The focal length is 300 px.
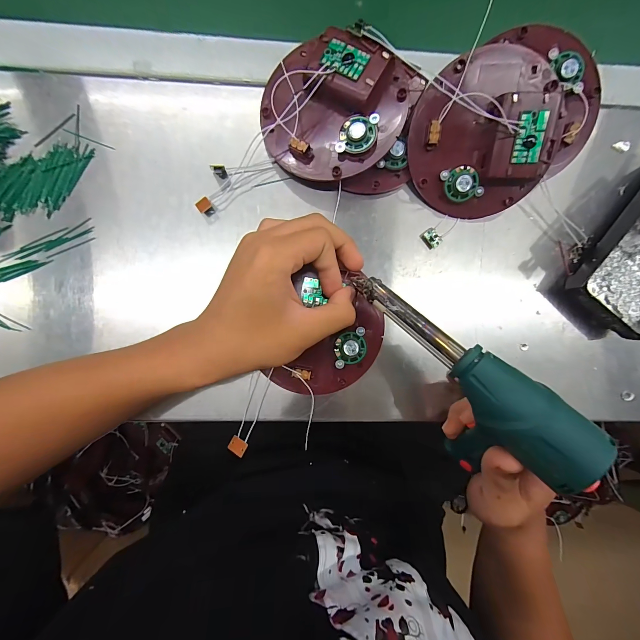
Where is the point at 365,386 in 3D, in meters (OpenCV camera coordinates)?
(0.055, 0.080, 0.362)

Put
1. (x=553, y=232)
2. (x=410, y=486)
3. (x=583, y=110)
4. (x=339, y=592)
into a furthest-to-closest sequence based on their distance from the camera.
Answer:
(x=410, y=486)
(x=553, y=232)
(x=583, y=110)
(x=339, y=592)

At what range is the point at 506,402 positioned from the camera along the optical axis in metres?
0.17

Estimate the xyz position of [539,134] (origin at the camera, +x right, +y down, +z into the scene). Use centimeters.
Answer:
(17.0, -14.4, 23.2)

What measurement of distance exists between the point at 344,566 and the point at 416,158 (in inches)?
13.95

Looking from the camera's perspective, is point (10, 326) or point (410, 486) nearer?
point (10, 326)

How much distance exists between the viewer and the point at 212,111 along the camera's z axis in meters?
0.26

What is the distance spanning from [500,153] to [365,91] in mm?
119

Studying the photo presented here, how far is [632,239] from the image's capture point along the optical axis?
0.27m

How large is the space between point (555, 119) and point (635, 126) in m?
0.19

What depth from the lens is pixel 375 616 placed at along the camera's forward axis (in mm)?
191

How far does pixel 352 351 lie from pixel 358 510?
213 millimetres

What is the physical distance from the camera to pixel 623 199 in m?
0.28

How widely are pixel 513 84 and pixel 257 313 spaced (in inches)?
10.69

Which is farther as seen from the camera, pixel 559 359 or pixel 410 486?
pixel 410 486

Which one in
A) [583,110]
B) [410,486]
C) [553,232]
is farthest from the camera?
[410,486]

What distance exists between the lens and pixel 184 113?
10.32 inches

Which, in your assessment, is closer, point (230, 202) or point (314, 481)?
point (230, 202)

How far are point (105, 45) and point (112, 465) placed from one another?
787mm

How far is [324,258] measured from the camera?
21.6cm

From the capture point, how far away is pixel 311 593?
0.21 meters

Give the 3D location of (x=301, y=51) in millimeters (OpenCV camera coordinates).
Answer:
(-16, -230, 255)

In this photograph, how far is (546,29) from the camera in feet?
0.80
